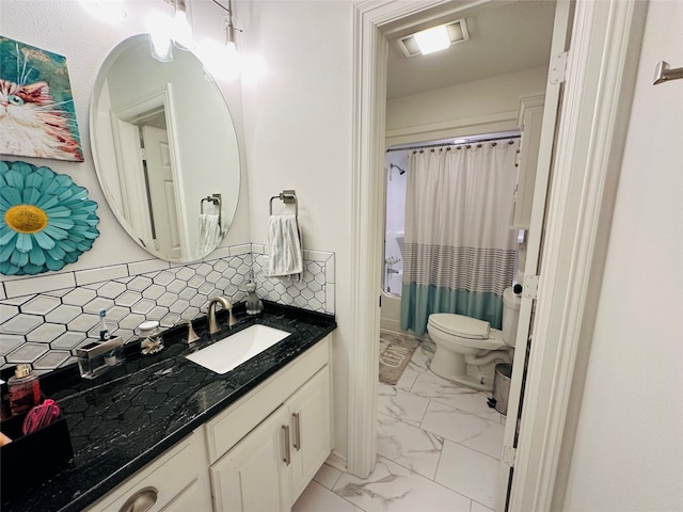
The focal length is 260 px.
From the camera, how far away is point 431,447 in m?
1.59

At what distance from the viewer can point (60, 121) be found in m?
0.84

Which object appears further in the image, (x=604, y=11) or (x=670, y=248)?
(x=604, y=11)

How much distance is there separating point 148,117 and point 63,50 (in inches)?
10.9

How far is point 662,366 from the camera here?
522 millimetres

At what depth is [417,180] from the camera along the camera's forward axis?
2670 millimetres

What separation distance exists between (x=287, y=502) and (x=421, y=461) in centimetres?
80

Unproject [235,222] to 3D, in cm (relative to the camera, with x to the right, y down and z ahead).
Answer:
(-59, -19, 146)

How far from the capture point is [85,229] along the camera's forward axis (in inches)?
35.6

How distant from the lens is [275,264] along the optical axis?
1.31 metres

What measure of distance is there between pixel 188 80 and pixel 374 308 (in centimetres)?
136

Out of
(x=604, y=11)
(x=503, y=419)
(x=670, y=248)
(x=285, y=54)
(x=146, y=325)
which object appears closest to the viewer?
(x=670, y=248)

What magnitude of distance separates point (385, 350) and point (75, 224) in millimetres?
2456

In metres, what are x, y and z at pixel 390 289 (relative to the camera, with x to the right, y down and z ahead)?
(0.61, 0.43, 3.34)

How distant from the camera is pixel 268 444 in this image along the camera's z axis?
3.24 feet

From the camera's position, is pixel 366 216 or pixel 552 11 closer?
pixel 366 216

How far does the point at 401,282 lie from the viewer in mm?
3051

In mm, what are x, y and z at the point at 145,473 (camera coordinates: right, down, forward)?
(-469, 520, 633)

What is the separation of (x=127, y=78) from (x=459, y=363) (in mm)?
2648

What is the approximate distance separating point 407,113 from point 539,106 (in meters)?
1.22

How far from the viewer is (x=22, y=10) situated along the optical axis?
761 mm

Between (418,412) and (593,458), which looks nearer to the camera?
(593,458)

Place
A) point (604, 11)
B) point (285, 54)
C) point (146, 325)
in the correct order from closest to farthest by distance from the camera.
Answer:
point (604, 11)
point (146, 325)
point (285, 54)
